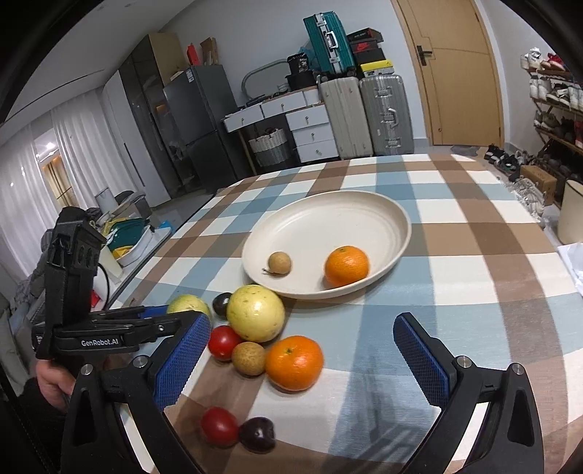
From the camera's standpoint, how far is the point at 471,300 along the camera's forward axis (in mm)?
154

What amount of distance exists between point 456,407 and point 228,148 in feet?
7.929

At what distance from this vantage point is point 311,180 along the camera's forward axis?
47.7cm

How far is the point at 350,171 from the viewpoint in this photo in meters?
0.459

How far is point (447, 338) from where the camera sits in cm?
13.9

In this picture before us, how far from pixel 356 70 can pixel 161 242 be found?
1837 millimetres

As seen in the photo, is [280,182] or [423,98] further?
[423,98]

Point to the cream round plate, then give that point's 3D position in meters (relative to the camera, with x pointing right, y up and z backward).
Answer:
(364,208), at (0.087, 0.062, -0.299)

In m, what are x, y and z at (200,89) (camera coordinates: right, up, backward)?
(-0.999, 1.603, -1.590)

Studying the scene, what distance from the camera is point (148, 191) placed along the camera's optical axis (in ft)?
9.475

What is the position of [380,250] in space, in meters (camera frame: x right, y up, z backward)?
(0.086, 0.003, -0.236)

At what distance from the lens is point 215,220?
0.449 metres

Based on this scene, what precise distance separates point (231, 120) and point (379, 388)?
2.243 metres

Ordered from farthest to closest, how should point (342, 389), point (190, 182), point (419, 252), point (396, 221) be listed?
point (190, 182)
point (396, 221)
point (419, 252)
point (342, 389)

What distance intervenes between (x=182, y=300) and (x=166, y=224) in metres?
1.343

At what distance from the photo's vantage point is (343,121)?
1577 millimetres

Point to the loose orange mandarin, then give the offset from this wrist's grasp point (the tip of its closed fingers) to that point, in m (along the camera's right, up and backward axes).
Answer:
(294, 363), offset (-0.006, -0.035, -0.003)

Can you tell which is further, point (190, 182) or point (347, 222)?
point (190, 182)

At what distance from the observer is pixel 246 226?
1.256ft
